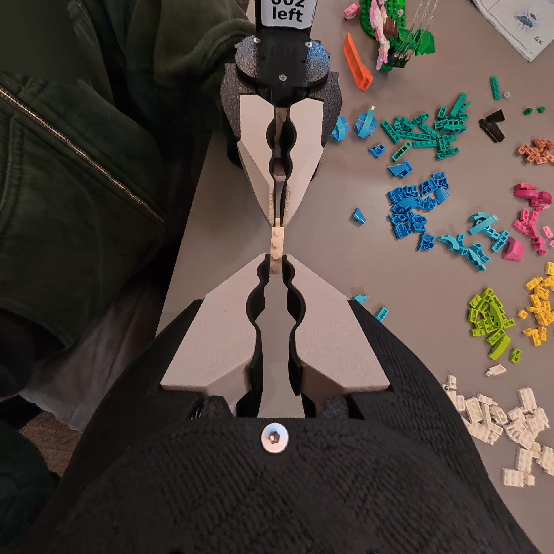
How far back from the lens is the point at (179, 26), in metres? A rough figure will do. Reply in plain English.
The point at (179, 26) appears at a camera distance of 0.21 m.
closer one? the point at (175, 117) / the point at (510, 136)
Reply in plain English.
The point at (175, 117) and the point at (510, 136) differ in depth, and the closer of them is the point at (175, 117).
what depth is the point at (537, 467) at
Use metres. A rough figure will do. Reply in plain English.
In this image, the depth of the point at (537, 467) is roughly 0.27 m.
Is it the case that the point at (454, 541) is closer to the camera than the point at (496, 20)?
Yes
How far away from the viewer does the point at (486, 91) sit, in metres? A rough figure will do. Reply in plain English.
The point at (486, 91) sits 0.32 m from the camera.
